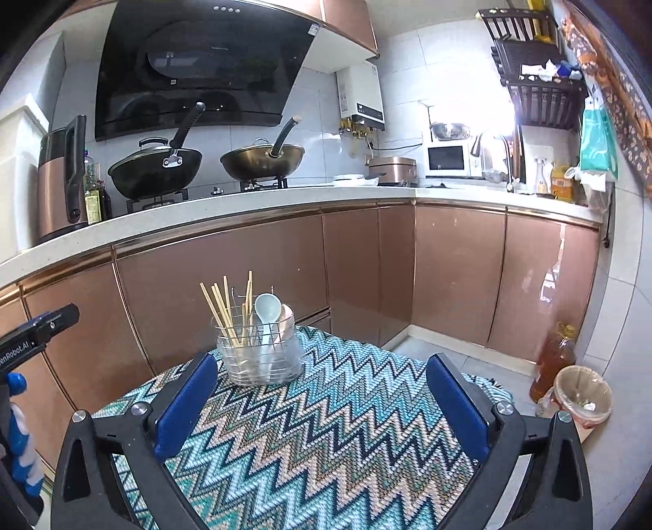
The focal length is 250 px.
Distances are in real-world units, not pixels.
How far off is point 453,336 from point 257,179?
1.156 m

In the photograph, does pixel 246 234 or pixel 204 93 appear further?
pixel 204 93

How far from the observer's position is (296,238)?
26.81 inches

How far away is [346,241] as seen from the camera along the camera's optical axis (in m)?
0.826

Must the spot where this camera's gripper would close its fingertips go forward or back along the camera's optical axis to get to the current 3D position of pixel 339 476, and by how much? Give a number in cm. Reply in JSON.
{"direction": "forward", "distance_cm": 11.8}

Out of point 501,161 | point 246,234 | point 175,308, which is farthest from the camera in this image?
point 501,161

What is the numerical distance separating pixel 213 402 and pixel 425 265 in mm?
1082

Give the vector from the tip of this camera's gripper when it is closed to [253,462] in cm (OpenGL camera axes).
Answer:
(-9.5, -20.7, -14.0)

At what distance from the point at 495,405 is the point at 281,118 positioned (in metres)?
1.361

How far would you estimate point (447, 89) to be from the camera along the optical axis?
3.737ft

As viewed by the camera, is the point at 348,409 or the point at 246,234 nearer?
the point at 348,409

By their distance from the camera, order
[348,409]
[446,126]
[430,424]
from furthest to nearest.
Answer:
[446,126] → [348,409] → [430,424]

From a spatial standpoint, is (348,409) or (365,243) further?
(365,243)

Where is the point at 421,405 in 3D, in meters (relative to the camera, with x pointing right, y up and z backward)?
(0.160, -0.195, -0.350)

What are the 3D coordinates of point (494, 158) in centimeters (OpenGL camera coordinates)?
(101.4, 73.8, -107.6)

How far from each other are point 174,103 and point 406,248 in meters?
1.209

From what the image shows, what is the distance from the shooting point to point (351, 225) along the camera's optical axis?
82.4 centimetres

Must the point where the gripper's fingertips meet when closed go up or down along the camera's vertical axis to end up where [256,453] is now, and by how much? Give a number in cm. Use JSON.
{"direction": "down", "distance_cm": 20.1}

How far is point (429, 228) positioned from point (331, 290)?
0.606 m

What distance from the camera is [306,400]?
0.392 metres

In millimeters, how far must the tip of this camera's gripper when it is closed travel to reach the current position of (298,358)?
326

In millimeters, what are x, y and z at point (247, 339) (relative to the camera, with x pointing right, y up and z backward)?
(-123, -92, -397)

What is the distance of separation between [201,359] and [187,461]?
303 millimetres

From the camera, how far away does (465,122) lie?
1163 millimetres

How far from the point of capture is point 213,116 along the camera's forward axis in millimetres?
848

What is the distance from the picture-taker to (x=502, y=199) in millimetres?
778

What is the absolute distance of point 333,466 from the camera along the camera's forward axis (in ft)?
0.868
